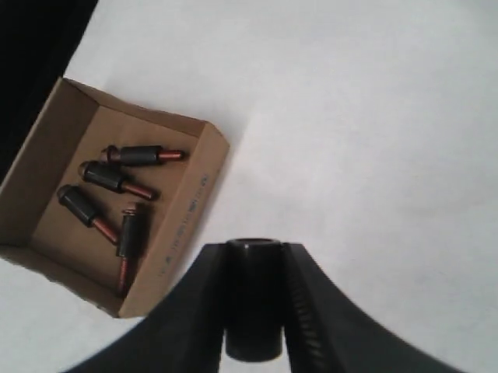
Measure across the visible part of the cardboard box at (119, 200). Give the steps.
True span ≈ 15.1 cm
Edge pixels: (18, 154), (192, 233)
Span in pixels = √((192 − 18)² + (233 − 154)²) = 191 px
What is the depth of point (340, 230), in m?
0.277
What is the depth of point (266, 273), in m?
0.104
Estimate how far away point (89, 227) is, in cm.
31.5
